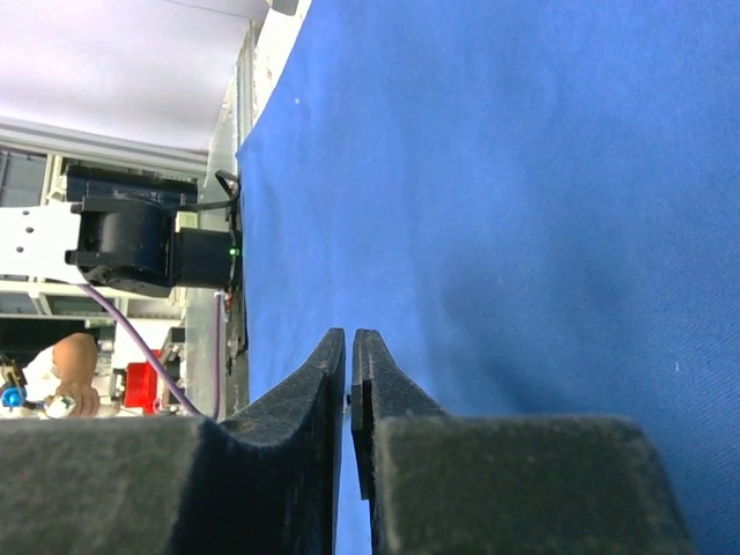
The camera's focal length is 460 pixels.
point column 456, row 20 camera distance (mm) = 173
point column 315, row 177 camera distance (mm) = 294
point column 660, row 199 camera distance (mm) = 102
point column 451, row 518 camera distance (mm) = 30
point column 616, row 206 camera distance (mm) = 111
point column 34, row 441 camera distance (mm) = 33
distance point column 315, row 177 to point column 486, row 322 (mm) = 182
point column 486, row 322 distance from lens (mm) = 148
